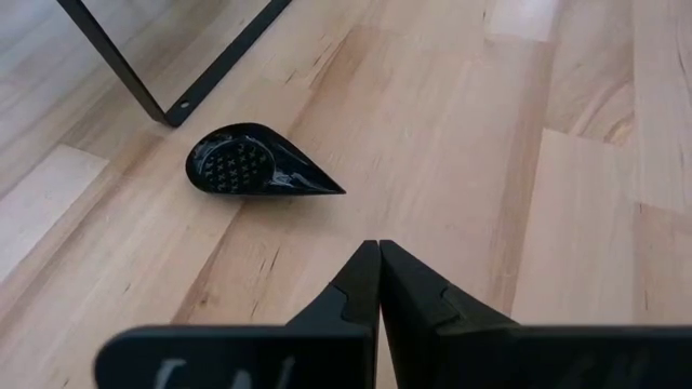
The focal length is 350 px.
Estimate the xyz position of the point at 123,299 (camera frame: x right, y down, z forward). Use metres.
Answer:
(-0.107, 0.048, 0.165)

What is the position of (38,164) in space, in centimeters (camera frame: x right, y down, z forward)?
(-19.1, -2.1, 21.3)

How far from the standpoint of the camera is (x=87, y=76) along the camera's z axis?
254 millimetres

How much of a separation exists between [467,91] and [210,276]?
0.183 metres

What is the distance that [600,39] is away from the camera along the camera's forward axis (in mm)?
236

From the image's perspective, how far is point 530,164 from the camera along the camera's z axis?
188mm

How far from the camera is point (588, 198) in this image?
0.176 metres

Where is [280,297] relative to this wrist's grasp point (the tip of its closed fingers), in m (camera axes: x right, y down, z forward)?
(-0.041, 0.027, 0.051)

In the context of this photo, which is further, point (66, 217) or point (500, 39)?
point (500, 39)

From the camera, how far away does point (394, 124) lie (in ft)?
0.686

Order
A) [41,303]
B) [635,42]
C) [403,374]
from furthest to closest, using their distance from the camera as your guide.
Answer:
[635,42]
[41,303]
[403,374]

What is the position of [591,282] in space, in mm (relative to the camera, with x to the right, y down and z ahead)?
(108, 37, 154)

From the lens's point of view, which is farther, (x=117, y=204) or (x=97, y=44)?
(x=117, y=204)

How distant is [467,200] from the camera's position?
0.180 m

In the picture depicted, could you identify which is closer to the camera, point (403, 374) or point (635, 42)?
point (403, 374)

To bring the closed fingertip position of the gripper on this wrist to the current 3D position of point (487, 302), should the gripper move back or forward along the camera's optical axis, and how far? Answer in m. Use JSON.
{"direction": "forward", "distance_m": 0.044}

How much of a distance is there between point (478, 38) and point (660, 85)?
4.44 inches

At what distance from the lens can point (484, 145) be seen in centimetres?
19.7

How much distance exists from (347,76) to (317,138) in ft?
0.184

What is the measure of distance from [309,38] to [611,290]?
0.239 m

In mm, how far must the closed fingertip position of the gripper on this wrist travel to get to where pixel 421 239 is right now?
66

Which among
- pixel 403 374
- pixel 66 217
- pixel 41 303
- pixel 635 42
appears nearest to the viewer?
pixel 403 374

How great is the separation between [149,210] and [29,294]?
6.6 cm

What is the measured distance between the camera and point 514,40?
0.790ft

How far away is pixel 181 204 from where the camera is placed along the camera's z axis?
19.0 centimetres

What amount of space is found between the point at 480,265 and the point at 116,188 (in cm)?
20.1

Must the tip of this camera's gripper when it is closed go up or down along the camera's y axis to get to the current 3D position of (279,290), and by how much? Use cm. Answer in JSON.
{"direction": "down", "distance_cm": 2.4}
